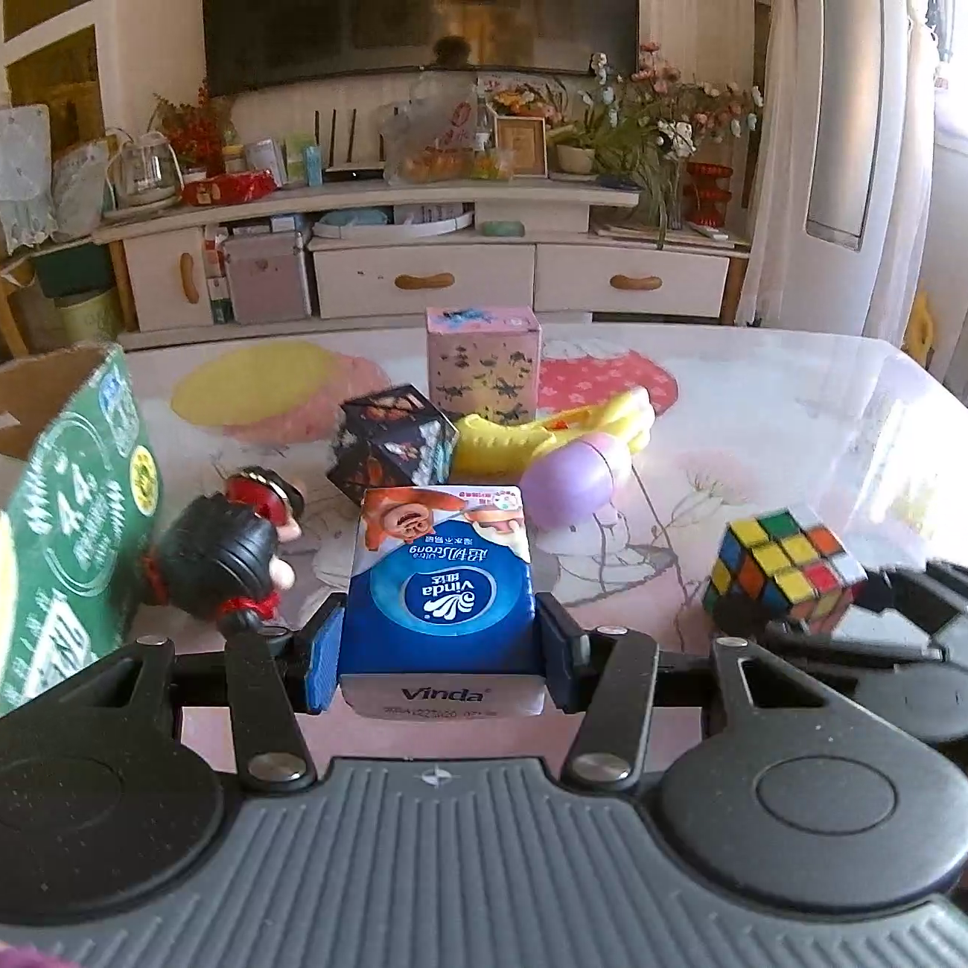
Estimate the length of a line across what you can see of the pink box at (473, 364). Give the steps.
True size ~ 6.9 cm
Opposite edges: (427, 364), (540, 364)
Size in the image = 540 - 427 = 113 px
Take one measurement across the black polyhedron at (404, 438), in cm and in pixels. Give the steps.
True size ~ 6.2 cm
Opposite edges: (334, 457), (455, 425)
Size in the image = sqrt((455 - 334)**2 + (457 - 425)**2) = 125 px
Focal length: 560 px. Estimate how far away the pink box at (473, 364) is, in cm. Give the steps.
Distance = focal length * true size / size in the image = 560 * 6.9 / 113 = 34.2 cm
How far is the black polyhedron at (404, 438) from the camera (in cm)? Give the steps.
Distance = focal length * true size / size in the image = 560 * 6.2 / 125 = 27.8 cm
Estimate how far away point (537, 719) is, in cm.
19.6
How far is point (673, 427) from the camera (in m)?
0.352
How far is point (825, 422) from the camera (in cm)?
35.7
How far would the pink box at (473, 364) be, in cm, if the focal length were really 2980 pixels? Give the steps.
Distance = focal length * true size / size in the image = 2980 * 6.9 / 113 = 182.0 cm
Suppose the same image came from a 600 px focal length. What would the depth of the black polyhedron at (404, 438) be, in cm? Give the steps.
Distance = focal length * true size / size in the image = 600 * 6.2 / 125 = 29.8 cm
